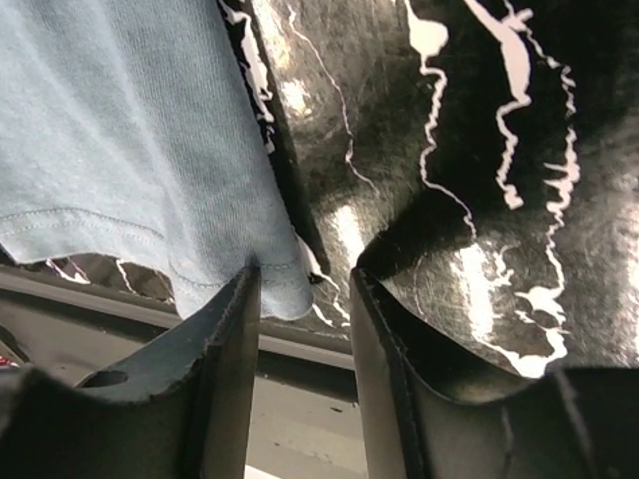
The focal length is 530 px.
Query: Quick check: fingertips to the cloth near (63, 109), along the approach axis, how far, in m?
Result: 0.038
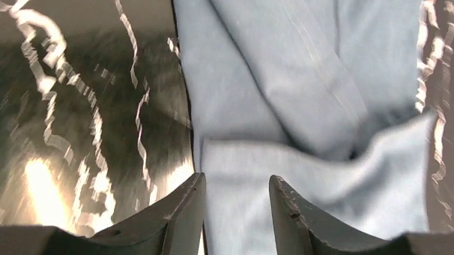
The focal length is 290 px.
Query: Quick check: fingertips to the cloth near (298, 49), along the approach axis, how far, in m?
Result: 0.130
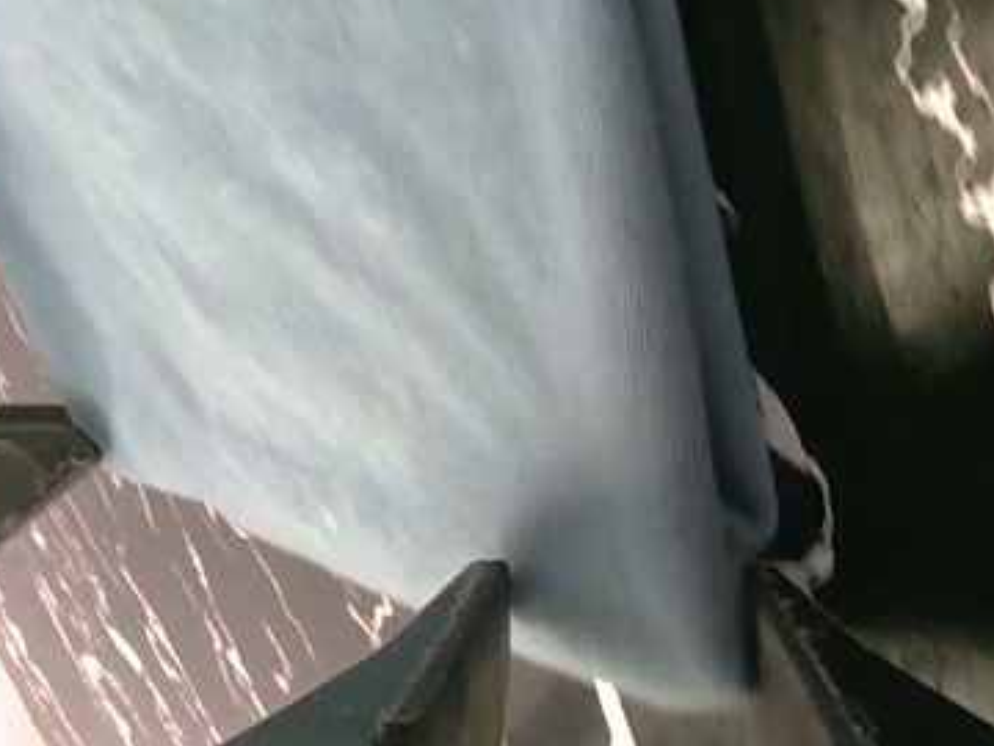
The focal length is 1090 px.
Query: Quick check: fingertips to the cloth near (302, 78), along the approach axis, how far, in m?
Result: 0.060
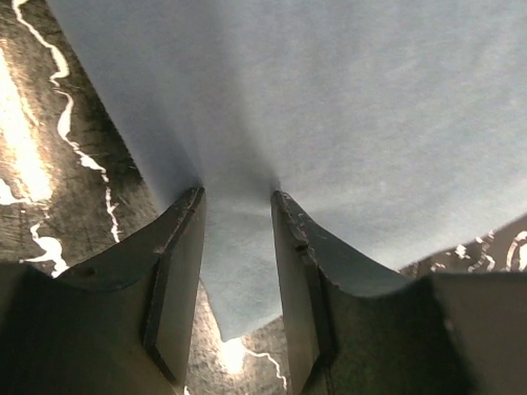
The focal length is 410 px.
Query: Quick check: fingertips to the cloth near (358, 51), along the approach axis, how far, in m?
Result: 0.031
